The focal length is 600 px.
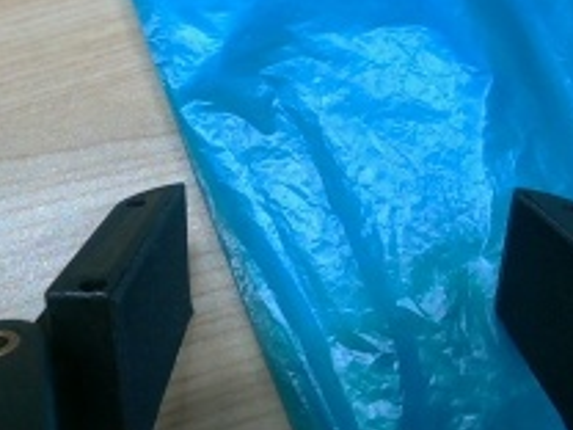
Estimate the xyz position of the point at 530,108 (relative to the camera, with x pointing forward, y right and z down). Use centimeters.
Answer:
(12.5, 5.1, -2.2)

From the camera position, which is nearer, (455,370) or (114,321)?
(114,321)

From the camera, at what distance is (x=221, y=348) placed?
10.5 cm

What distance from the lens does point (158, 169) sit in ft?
0.380

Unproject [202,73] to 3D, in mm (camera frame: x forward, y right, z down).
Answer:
(121, -17, -29)

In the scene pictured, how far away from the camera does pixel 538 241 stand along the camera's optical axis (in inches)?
3.34

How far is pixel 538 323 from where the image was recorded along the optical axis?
8.5cm

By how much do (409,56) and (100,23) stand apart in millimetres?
65

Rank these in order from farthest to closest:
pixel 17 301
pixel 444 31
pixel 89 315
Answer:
pixel 444 31
pixel 17 301
pixel 89 315

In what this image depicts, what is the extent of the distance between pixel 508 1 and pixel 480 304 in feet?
0.230

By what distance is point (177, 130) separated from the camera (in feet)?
0.390

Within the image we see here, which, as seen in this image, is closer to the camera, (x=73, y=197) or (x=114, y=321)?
(x=114, y=321)

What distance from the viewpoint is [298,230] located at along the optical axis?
11.1 cm

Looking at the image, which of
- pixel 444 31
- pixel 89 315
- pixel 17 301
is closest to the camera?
pixel 89 315

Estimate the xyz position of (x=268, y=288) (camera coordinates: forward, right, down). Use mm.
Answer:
(107, -3, 13)

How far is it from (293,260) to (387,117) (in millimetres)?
36

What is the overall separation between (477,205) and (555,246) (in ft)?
0.119

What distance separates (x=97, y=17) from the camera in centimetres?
12.7

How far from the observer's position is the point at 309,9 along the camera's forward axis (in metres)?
0.127

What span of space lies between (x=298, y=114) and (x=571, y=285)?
0.201 ft

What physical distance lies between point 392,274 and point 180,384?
0.042m

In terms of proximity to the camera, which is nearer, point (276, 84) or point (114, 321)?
point (114, 321)

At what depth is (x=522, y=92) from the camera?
0.413ft
